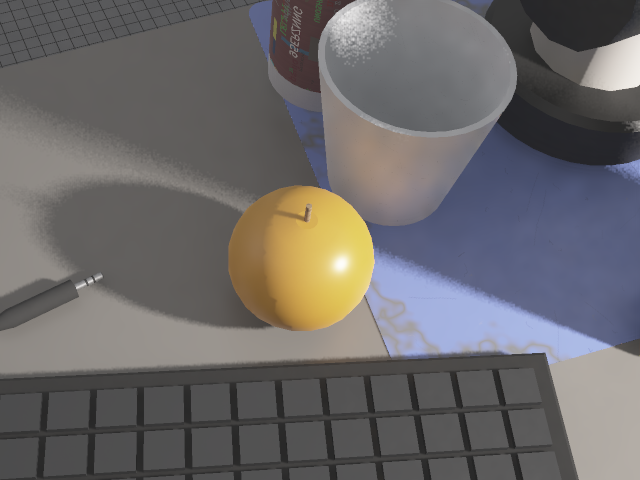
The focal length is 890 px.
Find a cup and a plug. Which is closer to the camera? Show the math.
Cup: pixel (410, 89), depth ≈ 45.7 cm
Plug: pixel (44, 302), depth ≈ 39.6 cm
Compare the depths: 39.6 < 45.7
Answer: plug
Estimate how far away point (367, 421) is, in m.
0.37
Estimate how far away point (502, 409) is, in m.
0.38
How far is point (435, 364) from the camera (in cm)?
39.2
